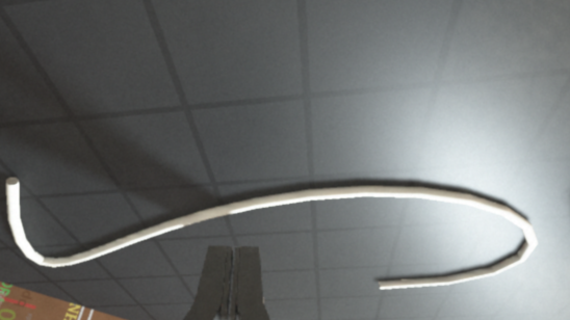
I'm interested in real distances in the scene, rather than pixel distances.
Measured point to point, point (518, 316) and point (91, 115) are 24 centimeters apart.
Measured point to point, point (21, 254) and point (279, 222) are 12 centimeters apart.
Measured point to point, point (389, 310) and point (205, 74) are 17 centimeters apart.
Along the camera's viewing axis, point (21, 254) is 15 centimeters out.
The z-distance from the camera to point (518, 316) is 21 centimeters.
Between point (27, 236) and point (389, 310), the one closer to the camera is point (27, 236).
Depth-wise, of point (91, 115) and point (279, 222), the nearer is point (91, 115).
